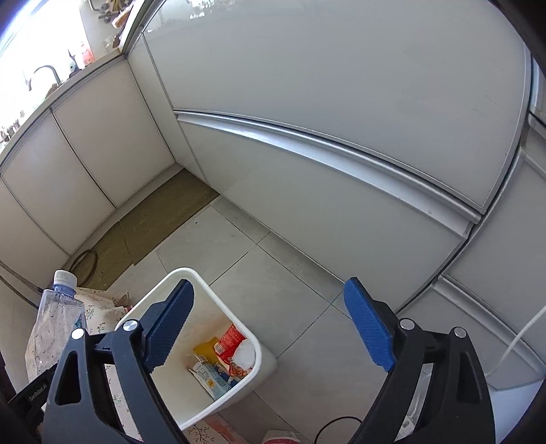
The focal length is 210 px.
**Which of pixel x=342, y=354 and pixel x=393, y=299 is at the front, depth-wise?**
pixel x=393, y=299

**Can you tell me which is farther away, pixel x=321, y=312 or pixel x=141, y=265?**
pixel x=141, y=265

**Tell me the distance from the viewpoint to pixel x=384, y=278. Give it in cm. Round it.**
approx. 31 centimetres

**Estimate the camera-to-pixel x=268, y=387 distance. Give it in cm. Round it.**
approx. 40 centimetres

